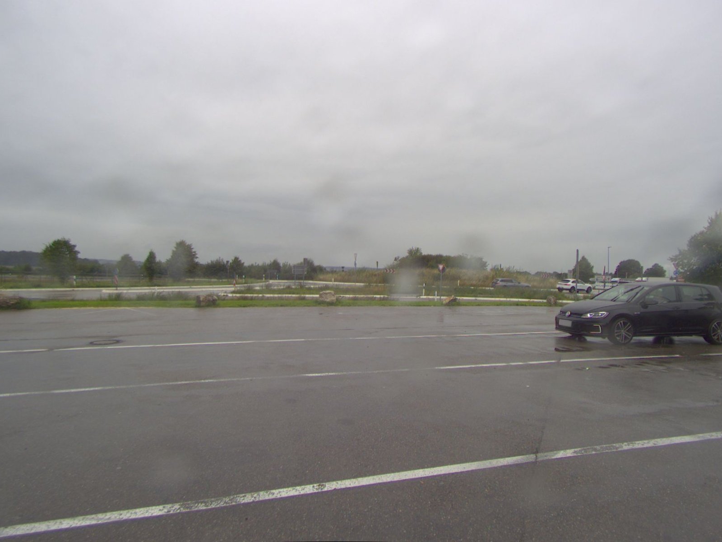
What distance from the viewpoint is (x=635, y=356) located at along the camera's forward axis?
8.71 m

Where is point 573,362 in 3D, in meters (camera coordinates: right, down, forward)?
(3.75, 1.54, 8.03)

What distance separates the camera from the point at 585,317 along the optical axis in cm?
1119

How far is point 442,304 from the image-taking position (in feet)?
70.4

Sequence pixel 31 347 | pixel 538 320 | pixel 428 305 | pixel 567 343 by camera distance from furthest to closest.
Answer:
pixel 428 305
pixel 538 320
pixel 567 343
pixel 31 347

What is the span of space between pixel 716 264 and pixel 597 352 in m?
22.7

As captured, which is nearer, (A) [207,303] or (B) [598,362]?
(B) [598,362]

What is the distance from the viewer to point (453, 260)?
243 ft

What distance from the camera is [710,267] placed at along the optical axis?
27.3 m

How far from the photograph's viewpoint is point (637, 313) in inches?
431

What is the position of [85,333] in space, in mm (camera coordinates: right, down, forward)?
(-6404, 1390, 10028)

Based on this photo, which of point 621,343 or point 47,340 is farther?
point 621,343

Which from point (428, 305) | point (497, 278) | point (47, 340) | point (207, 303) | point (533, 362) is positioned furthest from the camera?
point (497, 278)

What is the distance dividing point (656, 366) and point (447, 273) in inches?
2098

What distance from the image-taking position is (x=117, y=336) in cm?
969

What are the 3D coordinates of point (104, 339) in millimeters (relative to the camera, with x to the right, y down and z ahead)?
(-5586, 1437, 9386)

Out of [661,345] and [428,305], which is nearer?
[661,345]

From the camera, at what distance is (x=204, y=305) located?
17.4m

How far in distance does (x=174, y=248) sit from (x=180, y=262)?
2244 mm

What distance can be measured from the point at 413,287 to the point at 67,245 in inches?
1421

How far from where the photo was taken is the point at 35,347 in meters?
8.41

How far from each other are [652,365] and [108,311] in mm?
14860

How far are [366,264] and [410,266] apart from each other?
7.14 m
